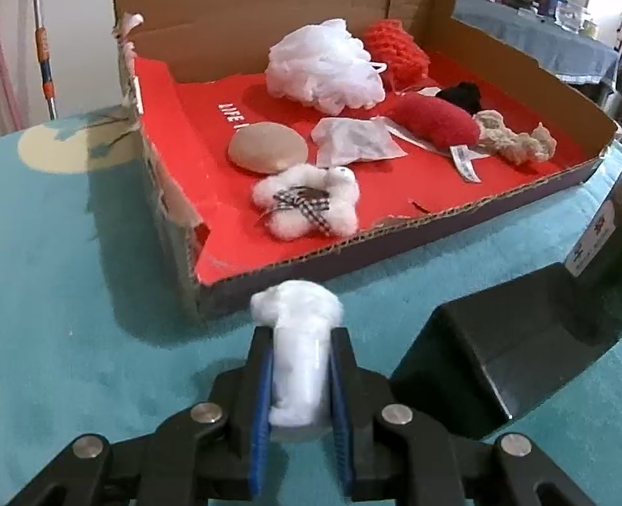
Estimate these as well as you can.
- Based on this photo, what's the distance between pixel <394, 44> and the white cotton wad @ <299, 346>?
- approx. 34.8 centimetres
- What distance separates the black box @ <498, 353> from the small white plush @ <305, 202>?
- approx. 13.0 centimetres
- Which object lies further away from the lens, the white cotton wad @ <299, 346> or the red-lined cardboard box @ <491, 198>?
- the red-lined cardboard box
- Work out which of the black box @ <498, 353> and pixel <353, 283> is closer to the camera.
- the black box @ <498, 353>
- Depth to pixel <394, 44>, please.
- approx. 34.9 centimetres
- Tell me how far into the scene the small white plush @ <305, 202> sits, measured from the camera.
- approx. 20.4 centimetres
